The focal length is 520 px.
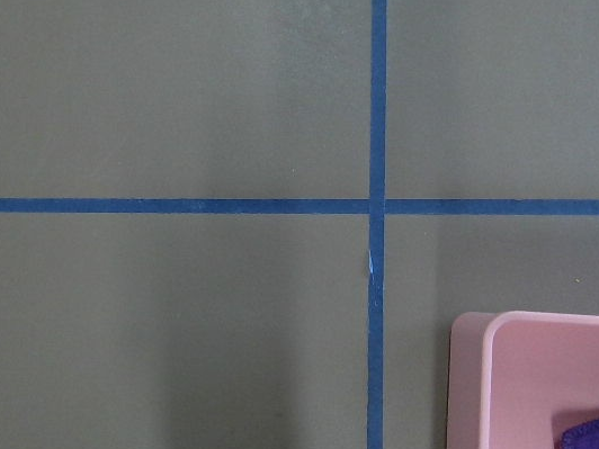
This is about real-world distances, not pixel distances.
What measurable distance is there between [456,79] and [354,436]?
9.56 inches

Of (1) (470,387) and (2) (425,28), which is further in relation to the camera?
(2) (425,28)

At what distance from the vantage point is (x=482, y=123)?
13.61 inches

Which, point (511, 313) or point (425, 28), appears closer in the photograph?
point (511, 313)

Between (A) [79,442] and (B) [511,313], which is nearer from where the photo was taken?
(B) [511,313]

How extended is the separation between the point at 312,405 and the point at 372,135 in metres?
0.183

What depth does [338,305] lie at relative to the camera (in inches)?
13.49

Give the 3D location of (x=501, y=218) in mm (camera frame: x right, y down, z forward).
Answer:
(130, -4, 341)

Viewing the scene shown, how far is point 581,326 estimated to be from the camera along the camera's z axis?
33.0cm

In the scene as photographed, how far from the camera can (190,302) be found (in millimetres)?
348

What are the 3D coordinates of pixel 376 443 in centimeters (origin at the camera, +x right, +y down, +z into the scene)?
(5.0, 14.2, 33.5)

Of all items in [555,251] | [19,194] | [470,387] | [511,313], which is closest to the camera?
[511,313]

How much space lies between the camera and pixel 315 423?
338 millimetres

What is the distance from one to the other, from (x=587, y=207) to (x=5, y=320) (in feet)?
1.302

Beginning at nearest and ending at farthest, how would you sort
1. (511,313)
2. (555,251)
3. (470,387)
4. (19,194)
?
(511,313)
(470,387)
(555,251)
(19,194)

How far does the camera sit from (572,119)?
0.343 m

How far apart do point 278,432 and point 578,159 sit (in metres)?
0.262

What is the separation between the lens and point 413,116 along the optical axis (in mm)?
349

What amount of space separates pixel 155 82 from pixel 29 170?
0.108 meters

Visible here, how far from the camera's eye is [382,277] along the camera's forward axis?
1.123ft

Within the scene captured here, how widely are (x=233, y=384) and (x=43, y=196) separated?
0.610 ft

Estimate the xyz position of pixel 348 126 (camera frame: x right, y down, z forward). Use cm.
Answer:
(3.3, -6.5, 35.1)

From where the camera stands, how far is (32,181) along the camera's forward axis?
1.182 ft
